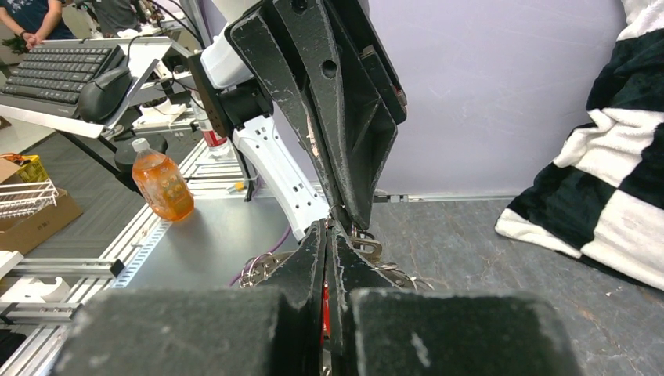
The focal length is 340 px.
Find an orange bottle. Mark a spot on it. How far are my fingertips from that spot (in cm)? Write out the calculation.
Where the fingertips would meet: at (326, 227), depth ~ 15.0 cm
Orange bottle: at (160, 184), depth ~ 74.0 cm
Ahead = object depth - fingertip depth = 74.0 - 15.0 = 59.0 cm
Right of the fingertips ~ -37.0 cm
Down from the fingertips ~ -2.7 cm
Total distance = sqrt(ahead**2 + right**2 + down**2) = sqrt(59.0**2 + (-37.0)**2 + (-2.7)**2) = 69.7 cm
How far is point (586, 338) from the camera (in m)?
0.46
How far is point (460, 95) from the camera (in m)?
0.68
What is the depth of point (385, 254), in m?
0.64
